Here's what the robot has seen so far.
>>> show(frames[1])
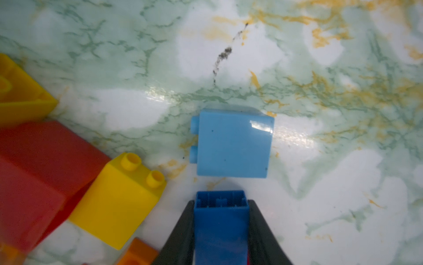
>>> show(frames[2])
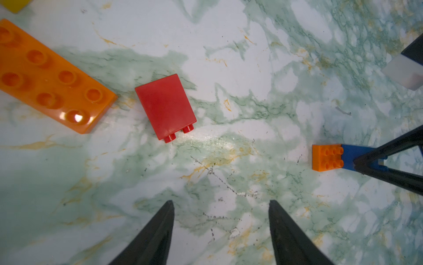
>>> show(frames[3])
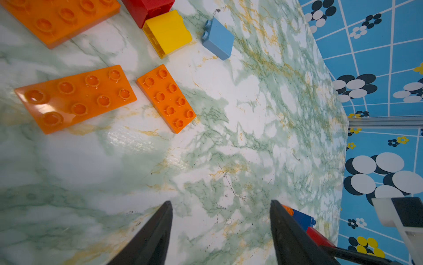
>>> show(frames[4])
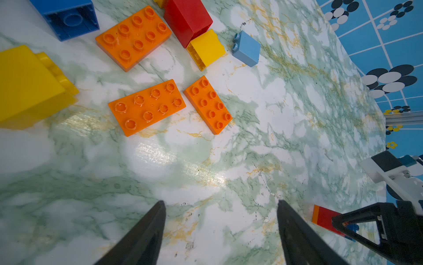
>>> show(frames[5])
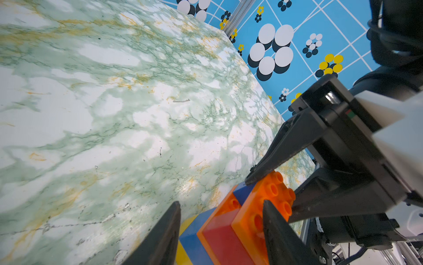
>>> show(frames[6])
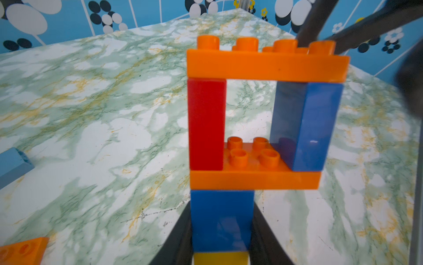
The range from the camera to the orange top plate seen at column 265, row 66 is 6cm.
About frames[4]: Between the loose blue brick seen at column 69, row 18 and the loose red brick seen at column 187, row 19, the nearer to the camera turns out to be the loose blue brick.
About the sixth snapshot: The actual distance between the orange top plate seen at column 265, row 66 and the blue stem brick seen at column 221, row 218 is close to 7cm.
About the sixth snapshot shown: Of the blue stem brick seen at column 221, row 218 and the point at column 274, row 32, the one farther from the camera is the point at column 274, row 32.
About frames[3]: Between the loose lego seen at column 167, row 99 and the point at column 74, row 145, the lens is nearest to the point at column 74, row 145.
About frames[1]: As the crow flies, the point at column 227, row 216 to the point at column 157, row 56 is 9cm.
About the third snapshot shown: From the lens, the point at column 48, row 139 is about 11cm away.
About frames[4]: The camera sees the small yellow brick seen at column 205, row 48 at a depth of 18cm.
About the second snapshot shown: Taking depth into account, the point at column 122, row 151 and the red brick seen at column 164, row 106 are 4cm apart.
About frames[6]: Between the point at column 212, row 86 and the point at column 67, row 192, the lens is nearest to the point at column 212, row 86.
